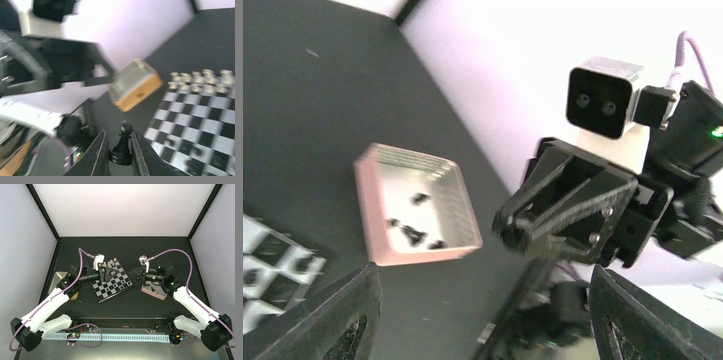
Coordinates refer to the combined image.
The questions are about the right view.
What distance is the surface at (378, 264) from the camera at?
39.5 cm
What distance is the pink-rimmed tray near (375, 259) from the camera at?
39.1 cm
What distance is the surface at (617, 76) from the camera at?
16.9 cm
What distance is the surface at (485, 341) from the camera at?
46.3 cm
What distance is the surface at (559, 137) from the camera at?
70.8 cm
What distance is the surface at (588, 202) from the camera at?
16.7 cm
